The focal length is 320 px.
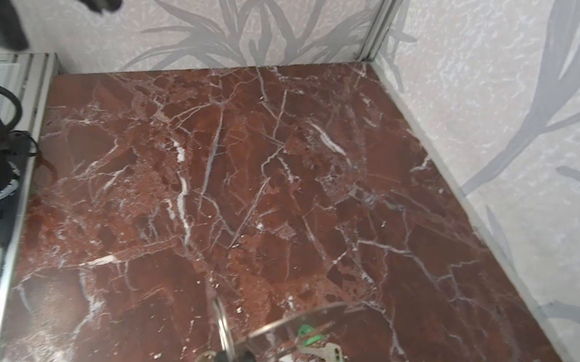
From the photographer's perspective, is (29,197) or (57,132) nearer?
(29,197)

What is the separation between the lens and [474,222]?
2.064 feet

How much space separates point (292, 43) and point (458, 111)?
37.5 centimetres

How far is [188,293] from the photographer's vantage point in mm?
418

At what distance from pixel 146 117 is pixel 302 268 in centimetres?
37.6

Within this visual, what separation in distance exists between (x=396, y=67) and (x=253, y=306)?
0.612 m

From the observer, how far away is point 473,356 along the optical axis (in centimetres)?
47.7

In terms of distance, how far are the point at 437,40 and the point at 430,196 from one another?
0.293 m

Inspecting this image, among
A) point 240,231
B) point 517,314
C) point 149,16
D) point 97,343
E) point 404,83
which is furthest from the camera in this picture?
point 404,83

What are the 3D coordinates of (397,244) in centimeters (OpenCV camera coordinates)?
(16.1, 9.3, 54.7)

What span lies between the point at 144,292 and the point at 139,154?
22.8cm

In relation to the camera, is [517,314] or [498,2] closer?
[517,314]

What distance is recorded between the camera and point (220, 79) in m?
0.672

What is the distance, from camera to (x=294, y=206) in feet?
1.768

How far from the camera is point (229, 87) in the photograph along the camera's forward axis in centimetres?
66.5

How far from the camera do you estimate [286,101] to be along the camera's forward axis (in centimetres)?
68.0

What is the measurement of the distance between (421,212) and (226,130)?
0.363m

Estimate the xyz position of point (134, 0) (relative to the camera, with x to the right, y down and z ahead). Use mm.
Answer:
(-310, -336, 592)

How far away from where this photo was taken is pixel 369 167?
0.626 meters

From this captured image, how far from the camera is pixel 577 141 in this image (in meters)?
0.511

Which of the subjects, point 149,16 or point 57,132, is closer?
point 57,132

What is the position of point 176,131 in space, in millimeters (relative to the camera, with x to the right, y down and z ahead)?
(-212, -86, 566)

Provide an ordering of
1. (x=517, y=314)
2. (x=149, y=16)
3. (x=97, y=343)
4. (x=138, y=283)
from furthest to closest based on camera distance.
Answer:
(x=149, y=16)
(x=517, y=314)
(x=138, y=283)
(x=97, y=343)
